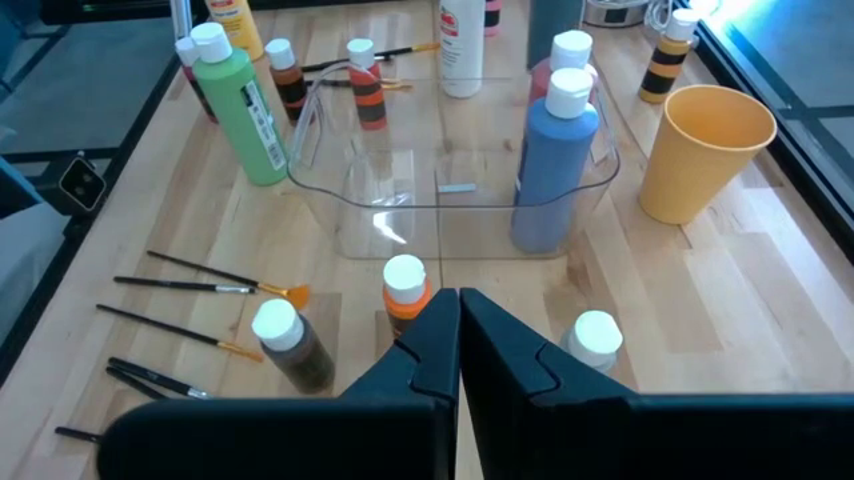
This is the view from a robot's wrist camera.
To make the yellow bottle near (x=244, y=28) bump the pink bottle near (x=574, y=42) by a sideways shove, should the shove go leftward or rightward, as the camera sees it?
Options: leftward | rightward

rightward

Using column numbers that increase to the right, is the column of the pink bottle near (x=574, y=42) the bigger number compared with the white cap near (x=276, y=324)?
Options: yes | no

yes

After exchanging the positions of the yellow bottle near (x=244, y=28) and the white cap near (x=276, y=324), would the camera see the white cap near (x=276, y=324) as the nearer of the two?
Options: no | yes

no

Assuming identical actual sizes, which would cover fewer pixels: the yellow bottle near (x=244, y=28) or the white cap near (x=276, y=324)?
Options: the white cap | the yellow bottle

the yellow bottle

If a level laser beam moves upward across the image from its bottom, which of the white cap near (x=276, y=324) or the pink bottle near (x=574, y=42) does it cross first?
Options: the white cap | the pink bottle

the white cap

